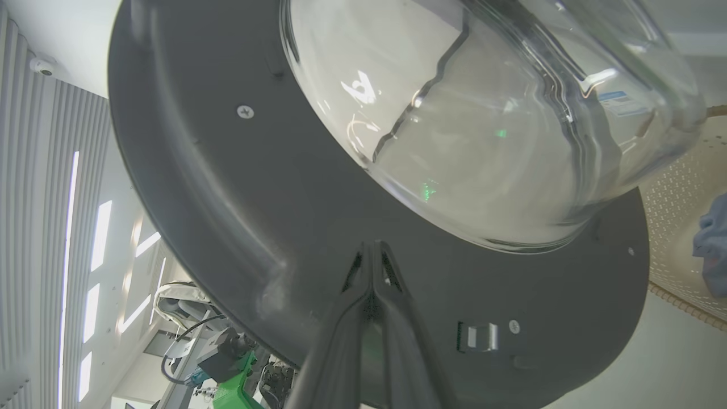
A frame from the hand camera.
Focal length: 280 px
depth at the point at column 665, row 247 (inches): 14.8
sensor-to-point at column 671, row 224 distance (inches): 14.6
the point at column 673, row 230–the point at column 672, row 218 distance (inches): 0.7
